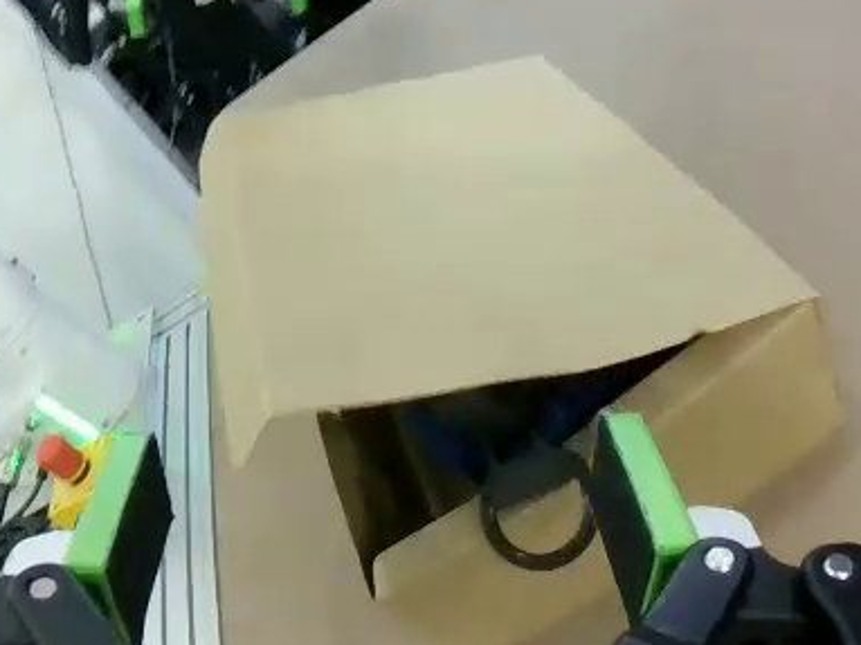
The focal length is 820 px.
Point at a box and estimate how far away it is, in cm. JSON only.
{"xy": [560, 239], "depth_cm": 29.6}
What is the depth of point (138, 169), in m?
1.942
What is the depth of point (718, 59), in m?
0.480
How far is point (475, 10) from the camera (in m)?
0.722
